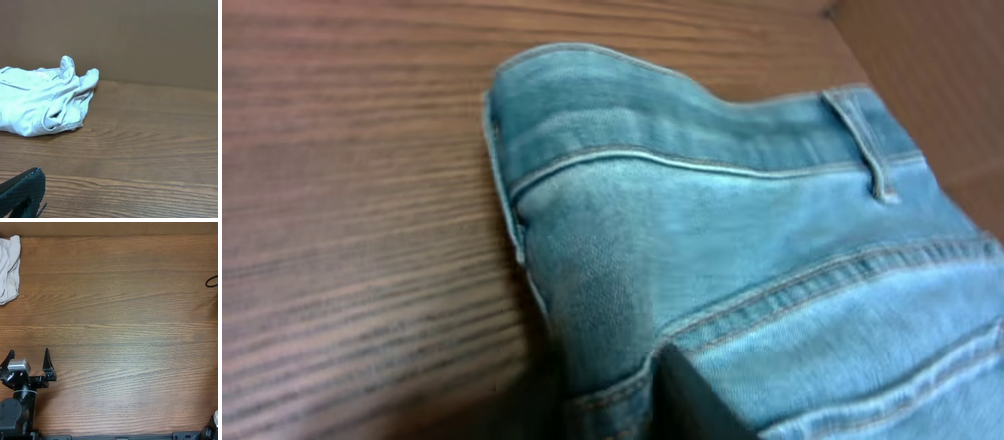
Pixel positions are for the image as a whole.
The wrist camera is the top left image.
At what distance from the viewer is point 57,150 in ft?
1.17

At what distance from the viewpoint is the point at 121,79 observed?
0.62 m

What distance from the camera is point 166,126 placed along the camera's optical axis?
0.42 m

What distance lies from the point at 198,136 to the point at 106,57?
0.35 meters

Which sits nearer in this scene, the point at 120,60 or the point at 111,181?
the point at 111,181

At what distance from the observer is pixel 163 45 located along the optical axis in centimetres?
54.1

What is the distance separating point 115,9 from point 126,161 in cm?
39.8

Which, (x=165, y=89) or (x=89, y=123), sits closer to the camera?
(x=89, y=123)

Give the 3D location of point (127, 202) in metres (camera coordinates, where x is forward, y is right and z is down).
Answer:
(0.265, 0.025, 0.127)

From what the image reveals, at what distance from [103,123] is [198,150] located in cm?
19.9

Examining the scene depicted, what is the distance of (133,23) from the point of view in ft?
1.73

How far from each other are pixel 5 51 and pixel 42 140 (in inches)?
15.57

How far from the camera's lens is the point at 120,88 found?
1.885 ft

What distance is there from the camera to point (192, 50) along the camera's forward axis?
1.747ft

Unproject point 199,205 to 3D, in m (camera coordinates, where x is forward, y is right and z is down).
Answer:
(0.254, 0.124, 0.134)

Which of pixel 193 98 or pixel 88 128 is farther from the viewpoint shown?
pixel 193 98

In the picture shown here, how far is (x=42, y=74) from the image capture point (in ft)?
1.89
